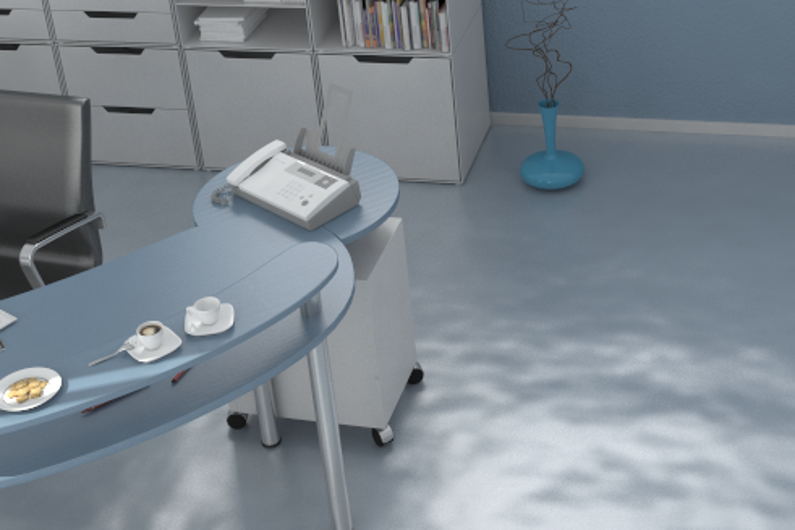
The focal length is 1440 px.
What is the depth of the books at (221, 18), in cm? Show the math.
Edges: (197, 17), (252, 16)
True size ≈ 22.6 cm
Apparent size = √((252 - 197)² + (17 - 16)²) = 55 px
Depth = focal length × true size / apparent size = 1440 × 22.6 / 55 = 591.7 cm
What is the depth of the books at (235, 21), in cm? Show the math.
Edges: (195, 20), (262, 20)
True size ≈ 27.5 cm
Apparent size = 262 - 195 = 67 px
Depth = focal length × true size / apparent size = 1440 × 27.5 / 67 = 591.0 cm
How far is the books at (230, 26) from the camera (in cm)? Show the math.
Edges: (195, 20), (262, 19)
True size ≈ 27.9 cm
Apparent size = √((262 - 195)² + (20 - 19)²) = 67 px
Depth = focal length × true size / apparent size = 1440 × 27.9 / 67 = 599.6 cm
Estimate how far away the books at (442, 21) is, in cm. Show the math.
Edges: (438, 0), (444, 54)
True size ≈ 23.0 cm
Apparent size = √((444 - 438)² + (54 - 0)²) = 54 px
Depth = focal length × true size / apparent size = 1440 × 23.0 / 54 = 613.3 cm
